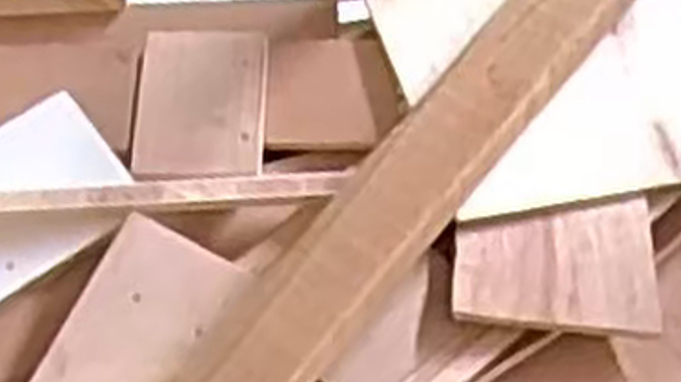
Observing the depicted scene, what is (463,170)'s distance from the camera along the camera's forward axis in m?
0.82

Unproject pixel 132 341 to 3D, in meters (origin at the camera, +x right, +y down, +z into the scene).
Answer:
(-0.121, 0.087, 0.793)

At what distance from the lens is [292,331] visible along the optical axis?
0.75m

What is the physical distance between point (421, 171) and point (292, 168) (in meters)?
0.10

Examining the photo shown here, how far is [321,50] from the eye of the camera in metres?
0.93

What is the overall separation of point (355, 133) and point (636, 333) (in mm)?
211

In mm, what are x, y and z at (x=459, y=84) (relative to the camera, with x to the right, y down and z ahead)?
(74, -66, 860)

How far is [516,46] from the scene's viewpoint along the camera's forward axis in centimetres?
87.1

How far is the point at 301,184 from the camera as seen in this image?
85.9cm

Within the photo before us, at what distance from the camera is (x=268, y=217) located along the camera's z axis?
0.87 meters

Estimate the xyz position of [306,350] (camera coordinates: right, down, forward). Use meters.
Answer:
(-0.019, 0.086, 0.750)

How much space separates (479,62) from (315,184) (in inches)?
5.05

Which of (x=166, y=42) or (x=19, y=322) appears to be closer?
(x=19, y=322)

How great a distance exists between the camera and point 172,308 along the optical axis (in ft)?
2.64

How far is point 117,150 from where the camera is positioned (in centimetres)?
86.2

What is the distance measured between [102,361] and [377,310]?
16.5 cm

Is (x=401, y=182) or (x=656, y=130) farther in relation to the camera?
(x=656, y=130)

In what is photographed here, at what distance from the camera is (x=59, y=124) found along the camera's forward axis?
2.842 ft

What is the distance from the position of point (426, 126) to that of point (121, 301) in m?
0.21

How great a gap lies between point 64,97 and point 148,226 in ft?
0.38

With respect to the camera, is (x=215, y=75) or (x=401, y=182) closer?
(x=401, y=182)
